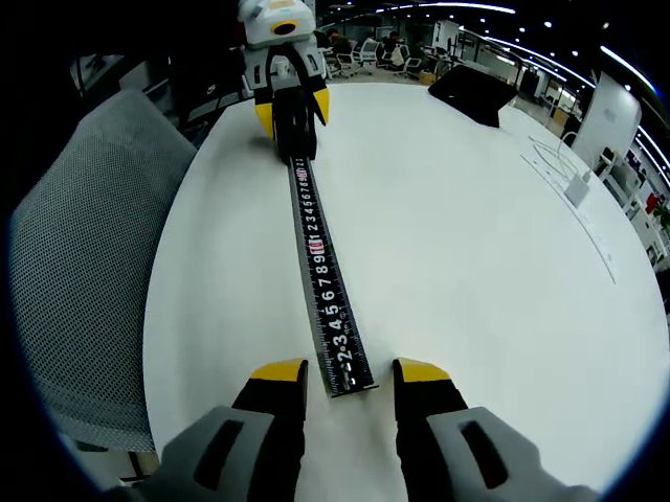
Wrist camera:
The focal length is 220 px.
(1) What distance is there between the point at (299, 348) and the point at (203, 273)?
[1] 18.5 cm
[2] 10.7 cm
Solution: 2
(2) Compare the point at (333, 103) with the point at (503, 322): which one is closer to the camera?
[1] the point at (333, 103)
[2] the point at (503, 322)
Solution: 2
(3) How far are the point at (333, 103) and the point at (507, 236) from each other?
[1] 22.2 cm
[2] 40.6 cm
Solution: 2
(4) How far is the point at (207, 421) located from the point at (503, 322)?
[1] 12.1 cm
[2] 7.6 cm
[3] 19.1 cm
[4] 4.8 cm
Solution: 3
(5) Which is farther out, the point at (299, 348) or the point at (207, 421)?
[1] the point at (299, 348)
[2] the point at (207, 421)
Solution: 1
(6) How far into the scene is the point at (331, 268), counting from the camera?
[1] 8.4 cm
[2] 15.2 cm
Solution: 2
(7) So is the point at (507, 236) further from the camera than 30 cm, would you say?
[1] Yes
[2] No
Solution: 2
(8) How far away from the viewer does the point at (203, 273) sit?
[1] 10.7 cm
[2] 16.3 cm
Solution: 2
